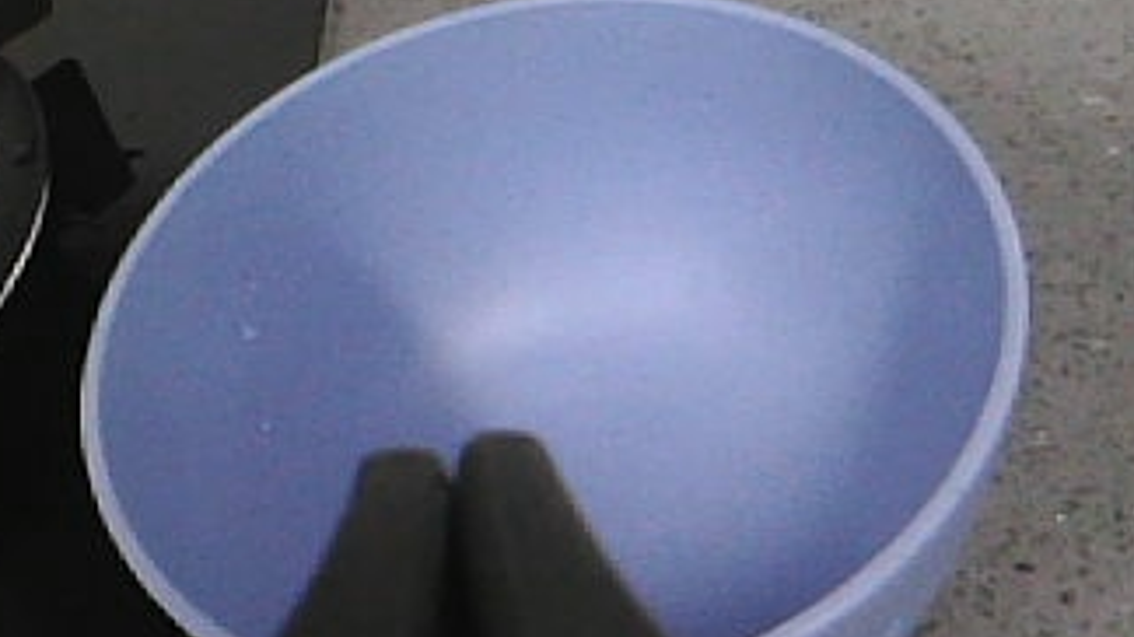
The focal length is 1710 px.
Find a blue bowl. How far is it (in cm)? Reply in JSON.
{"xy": [673, 236], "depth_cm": 35.3}
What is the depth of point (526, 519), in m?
0.10
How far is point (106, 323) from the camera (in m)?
0.29
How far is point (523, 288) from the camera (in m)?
0.35
